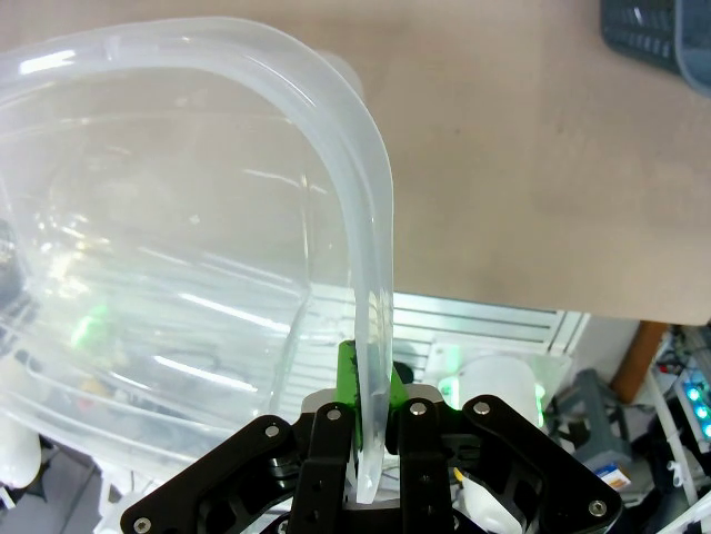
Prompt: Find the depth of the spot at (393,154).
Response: 318 millimeters.

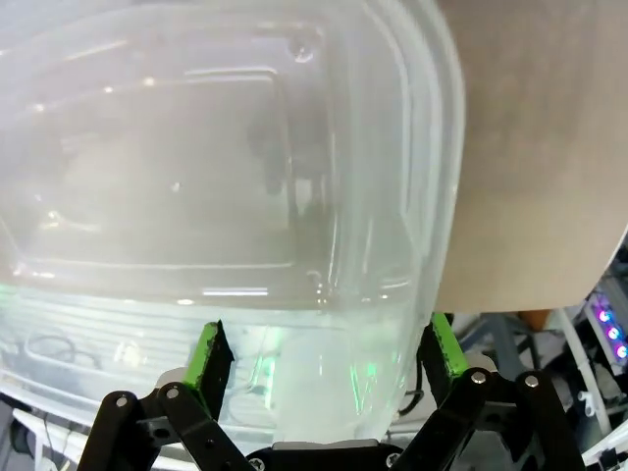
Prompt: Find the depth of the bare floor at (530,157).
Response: 159 millimeters.

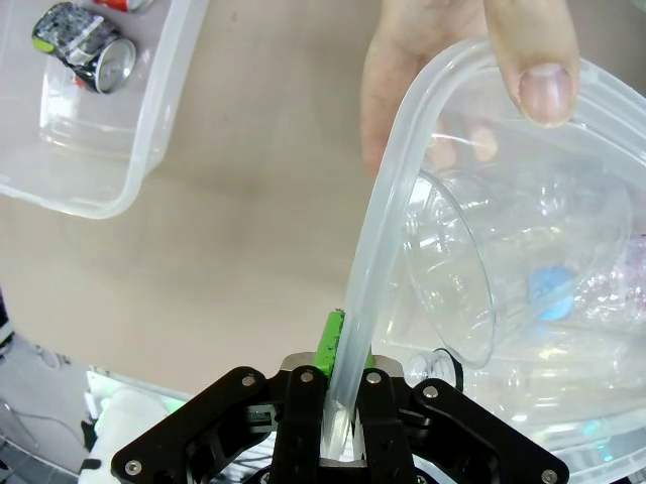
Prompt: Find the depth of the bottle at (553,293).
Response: 258 millimeters.

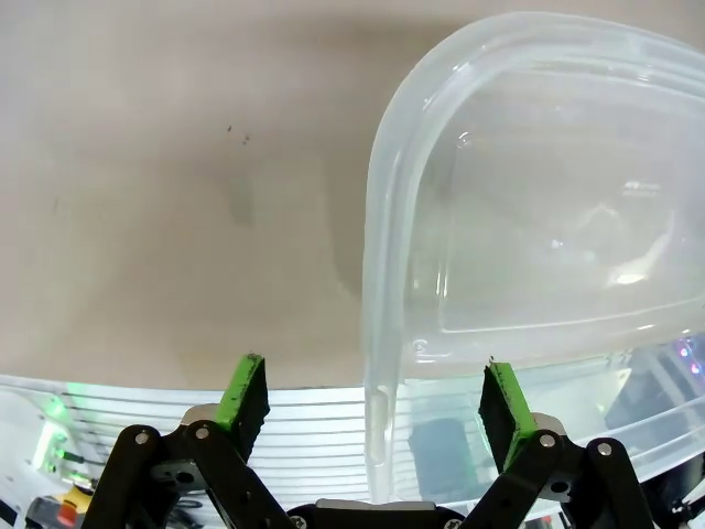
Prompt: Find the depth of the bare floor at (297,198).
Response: 175 millimeters.

